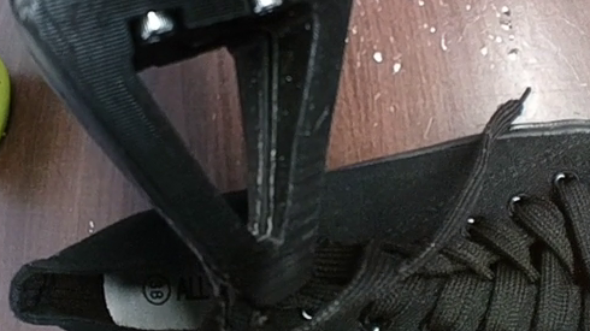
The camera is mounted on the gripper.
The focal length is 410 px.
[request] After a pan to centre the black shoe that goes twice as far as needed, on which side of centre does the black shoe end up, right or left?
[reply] left
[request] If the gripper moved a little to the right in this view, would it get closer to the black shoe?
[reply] yes
